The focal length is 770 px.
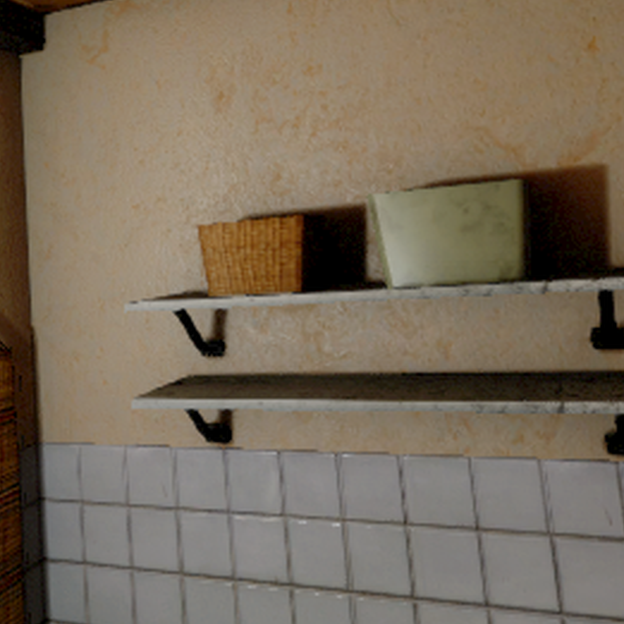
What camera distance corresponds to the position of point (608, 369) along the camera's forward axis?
82.6 inches

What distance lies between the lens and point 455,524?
2252 mm

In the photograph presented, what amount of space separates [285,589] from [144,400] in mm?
723

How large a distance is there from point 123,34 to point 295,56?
0.62 metres

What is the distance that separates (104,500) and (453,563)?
1067 millimetres

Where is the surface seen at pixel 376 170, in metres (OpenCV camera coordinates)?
(0.18, -0.41, 2.19)

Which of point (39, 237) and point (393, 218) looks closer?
point (393, 218)

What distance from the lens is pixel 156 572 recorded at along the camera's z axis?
2.53 meters

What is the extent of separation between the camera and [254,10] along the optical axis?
224 cm

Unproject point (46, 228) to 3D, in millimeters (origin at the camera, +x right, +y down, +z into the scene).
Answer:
(-910, -285, 2525)

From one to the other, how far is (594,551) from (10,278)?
1824mm

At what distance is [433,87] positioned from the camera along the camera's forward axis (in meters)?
2.12

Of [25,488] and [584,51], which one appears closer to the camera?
[584,51]

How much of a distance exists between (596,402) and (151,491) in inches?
53.7

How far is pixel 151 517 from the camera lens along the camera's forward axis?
2.51 m

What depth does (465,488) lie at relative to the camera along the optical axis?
2232 millimetres

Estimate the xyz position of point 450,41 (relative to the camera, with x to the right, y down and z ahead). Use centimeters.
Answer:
(39, -76, 209)

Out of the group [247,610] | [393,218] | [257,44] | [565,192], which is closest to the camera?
[393,218]

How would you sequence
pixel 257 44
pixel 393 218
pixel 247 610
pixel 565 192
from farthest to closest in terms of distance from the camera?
pixel 247 610 → pixel 257 44 → pixel 565 192 → pixel 393 218

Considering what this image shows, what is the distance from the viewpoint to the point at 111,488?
2.55 meters

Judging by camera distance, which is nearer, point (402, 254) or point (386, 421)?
point (402, 254)

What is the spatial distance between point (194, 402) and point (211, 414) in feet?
1.26

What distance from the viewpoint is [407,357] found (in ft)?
7.32
